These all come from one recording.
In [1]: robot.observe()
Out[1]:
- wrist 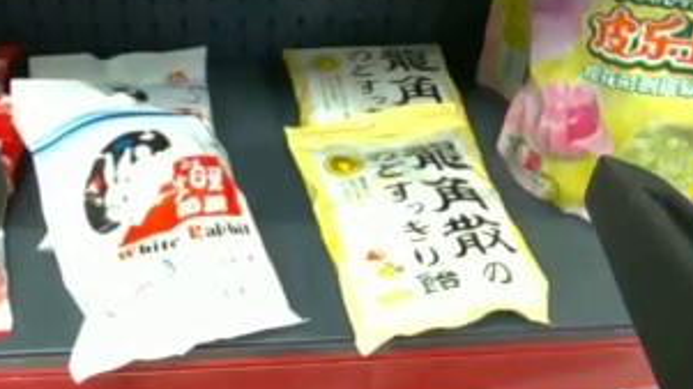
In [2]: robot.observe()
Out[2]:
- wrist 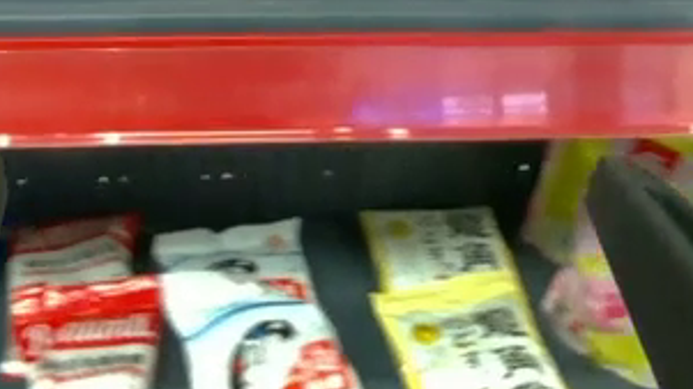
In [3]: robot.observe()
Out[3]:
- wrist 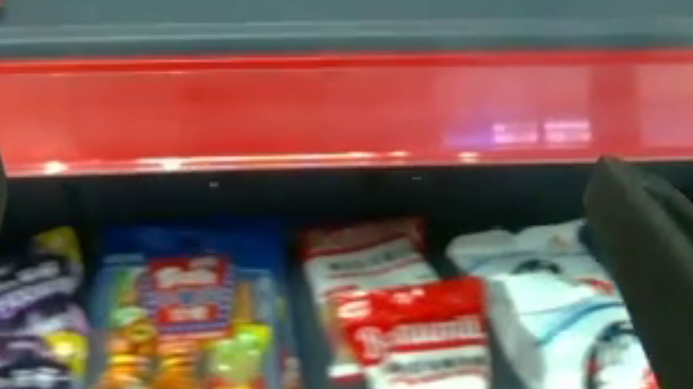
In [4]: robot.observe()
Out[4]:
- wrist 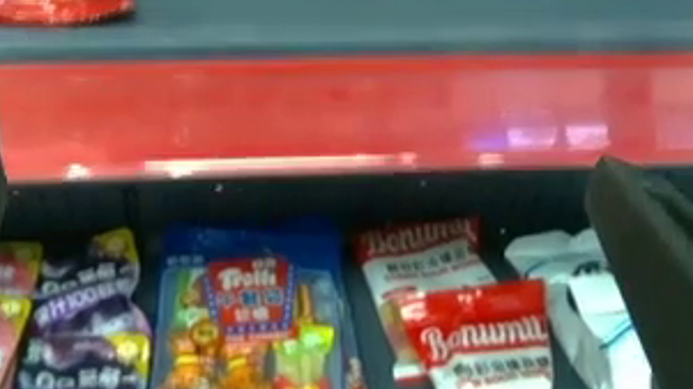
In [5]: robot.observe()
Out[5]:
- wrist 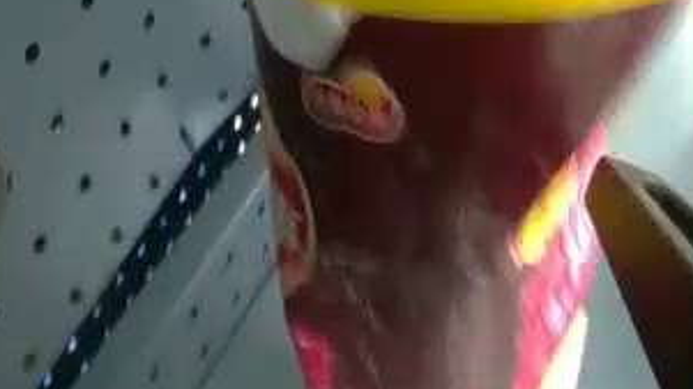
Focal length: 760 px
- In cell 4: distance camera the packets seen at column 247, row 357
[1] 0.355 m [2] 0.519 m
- 2
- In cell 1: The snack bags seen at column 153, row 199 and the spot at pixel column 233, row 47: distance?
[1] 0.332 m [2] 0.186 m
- 2
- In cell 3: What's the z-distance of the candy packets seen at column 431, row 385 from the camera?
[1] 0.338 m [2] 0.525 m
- 2
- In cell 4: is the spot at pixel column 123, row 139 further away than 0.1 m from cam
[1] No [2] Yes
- 2
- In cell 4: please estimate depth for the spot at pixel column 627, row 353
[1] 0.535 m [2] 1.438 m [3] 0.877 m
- 1
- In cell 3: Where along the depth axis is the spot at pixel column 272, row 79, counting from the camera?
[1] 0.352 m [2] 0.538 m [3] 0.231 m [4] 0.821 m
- 3
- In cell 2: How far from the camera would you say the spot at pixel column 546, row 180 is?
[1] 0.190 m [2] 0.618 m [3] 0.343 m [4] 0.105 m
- 2
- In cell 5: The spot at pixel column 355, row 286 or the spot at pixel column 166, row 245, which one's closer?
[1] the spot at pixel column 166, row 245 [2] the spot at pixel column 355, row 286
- 2
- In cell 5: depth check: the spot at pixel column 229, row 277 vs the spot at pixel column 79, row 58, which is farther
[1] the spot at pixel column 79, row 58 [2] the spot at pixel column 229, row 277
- 2
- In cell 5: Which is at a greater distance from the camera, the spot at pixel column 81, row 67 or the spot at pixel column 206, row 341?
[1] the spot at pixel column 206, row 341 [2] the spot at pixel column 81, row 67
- 1
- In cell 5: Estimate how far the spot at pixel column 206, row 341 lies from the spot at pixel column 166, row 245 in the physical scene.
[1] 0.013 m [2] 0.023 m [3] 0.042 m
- 3
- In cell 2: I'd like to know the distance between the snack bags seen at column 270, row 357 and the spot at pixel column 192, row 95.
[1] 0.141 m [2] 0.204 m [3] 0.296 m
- 3
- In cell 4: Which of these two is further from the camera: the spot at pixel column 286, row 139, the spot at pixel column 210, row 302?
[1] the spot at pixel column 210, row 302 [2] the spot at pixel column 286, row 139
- 1
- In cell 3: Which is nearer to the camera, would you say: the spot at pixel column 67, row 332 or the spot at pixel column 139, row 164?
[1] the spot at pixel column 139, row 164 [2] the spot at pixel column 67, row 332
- 1
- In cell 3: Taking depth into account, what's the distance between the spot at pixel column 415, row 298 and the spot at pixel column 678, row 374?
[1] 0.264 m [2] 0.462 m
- 2
